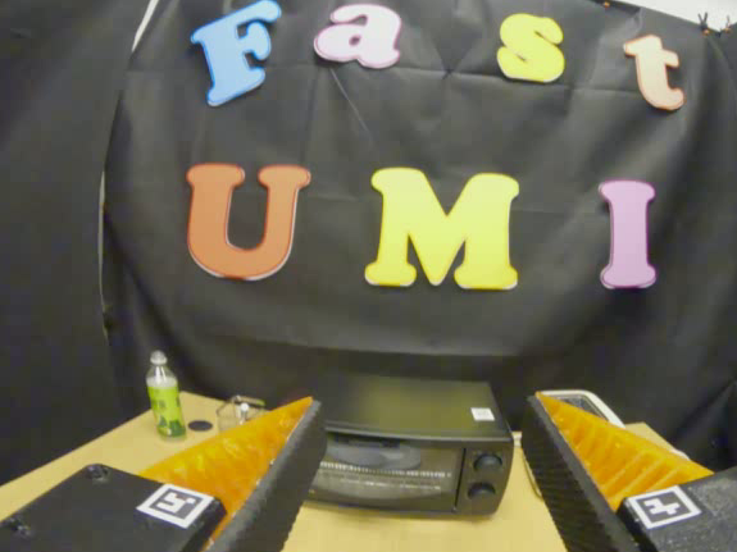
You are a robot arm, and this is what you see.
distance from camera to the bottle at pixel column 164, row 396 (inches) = 26.2
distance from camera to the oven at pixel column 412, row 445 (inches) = 19.1
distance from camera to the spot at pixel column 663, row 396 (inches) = 34.3
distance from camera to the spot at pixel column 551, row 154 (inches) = 36.0
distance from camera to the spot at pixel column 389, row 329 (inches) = 35.7
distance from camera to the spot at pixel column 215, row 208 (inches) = 37.7
